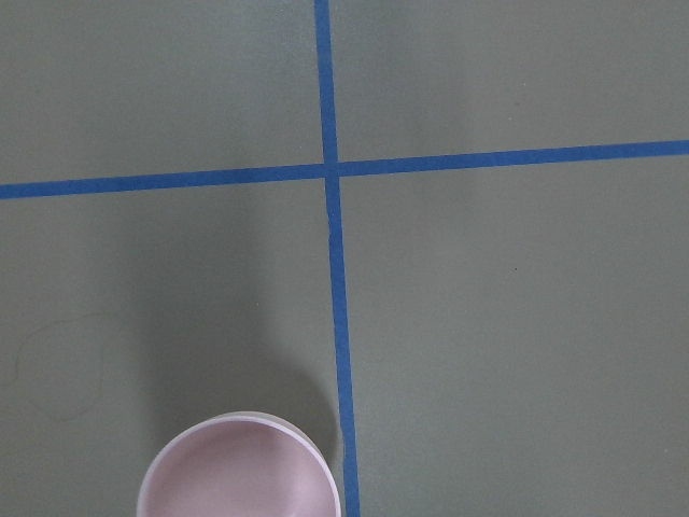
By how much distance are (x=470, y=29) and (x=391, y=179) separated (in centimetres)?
11.9

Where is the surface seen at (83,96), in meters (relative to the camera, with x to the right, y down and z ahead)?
(-0.183, -0.112, 0.347)

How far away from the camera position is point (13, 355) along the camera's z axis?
0.349 m

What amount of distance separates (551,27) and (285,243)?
243 mm

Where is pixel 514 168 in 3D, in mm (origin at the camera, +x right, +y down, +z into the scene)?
(120, -63, 352)

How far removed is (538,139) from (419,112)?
87 mm

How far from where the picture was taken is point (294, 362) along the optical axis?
353 millimetres

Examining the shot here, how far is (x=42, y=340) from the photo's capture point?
349 mm

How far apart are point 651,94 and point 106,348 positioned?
1.402 feet

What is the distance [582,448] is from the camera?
0.357m

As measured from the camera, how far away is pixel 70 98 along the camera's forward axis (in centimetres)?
34.6

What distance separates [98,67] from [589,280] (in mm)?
378

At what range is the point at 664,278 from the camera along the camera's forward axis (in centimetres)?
35.5

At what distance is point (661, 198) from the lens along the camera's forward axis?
35.4cm

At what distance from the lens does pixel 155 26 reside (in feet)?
1.136

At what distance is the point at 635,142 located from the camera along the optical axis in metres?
0.353

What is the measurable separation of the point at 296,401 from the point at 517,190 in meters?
0.217

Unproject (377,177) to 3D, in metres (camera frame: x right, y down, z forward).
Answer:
(0.023, -0.056, 0.351)
